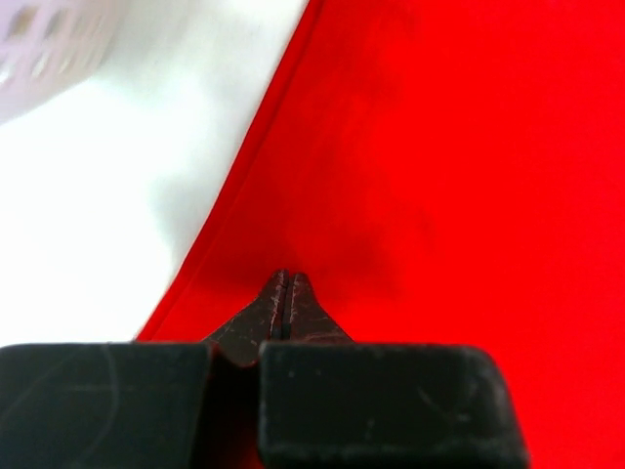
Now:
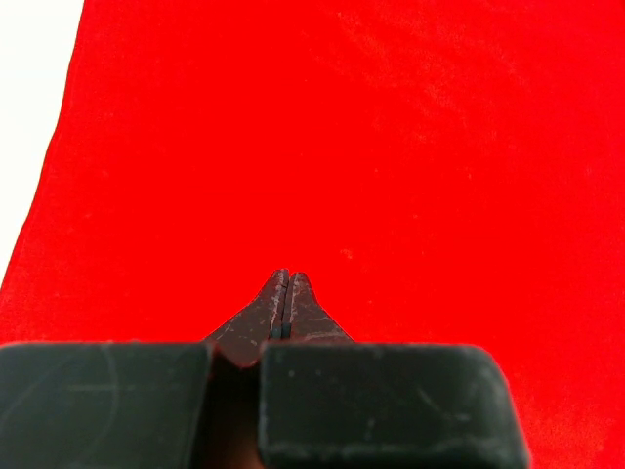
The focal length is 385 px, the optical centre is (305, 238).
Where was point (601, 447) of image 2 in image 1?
out of view
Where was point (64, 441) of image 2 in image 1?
on the gripper
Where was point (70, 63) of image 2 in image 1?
[264, 94]
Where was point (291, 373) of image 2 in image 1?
on the gripper
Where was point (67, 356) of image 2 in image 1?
on the gripper
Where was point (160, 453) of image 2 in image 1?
on the gripper
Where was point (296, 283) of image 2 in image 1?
on the gripper
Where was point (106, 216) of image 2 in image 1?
hidden
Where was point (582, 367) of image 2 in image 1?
out of view
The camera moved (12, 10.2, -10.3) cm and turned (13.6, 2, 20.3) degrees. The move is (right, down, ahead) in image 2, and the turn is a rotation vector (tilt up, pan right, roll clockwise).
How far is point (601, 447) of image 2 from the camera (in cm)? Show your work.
Match in image 1: out of view, so can't triangulate
Depth by eye ~ 28.6 cm
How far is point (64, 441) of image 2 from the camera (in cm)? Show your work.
Match in image 1: it moves with the camera, so can't triangulate
Depth by eye ~ 3.0 cm
